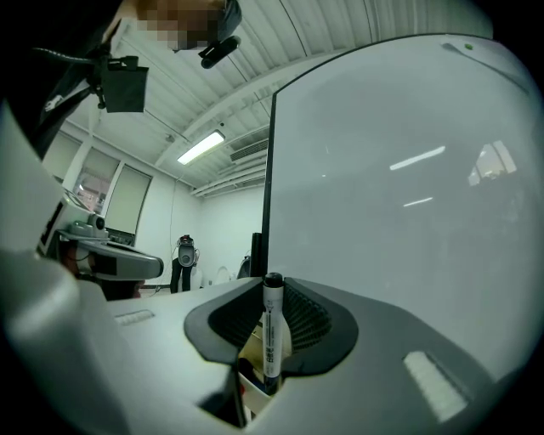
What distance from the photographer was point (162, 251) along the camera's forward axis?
2635 millimetres

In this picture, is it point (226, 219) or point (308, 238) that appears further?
point (226, 219)

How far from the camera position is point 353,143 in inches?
7.06

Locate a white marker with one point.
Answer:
(273, 336)

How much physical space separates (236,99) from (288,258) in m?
1.836

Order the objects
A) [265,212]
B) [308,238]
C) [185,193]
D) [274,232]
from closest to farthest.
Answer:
[308,238] < [274,232] < [265,212] < [185,193]

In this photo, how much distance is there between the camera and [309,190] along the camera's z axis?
21.7 cm

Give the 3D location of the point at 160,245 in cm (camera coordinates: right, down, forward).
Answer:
(-289.7, 77.3, 259.9)

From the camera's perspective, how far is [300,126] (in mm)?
269

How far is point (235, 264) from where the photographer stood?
2.792 meters

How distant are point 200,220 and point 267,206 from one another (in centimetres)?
415.2

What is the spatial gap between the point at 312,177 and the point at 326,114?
0.161 m

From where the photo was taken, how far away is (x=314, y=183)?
215 mm

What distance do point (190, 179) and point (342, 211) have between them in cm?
409.9

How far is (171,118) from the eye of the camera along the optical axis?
1449mm

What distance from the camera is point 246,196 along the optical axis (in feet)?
10.048

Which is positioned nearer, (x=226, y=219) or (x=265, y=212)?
(x=265, y=212)

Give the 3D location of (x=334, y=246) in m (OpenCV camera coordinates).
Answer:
(0.086, 0.044, 0.170)
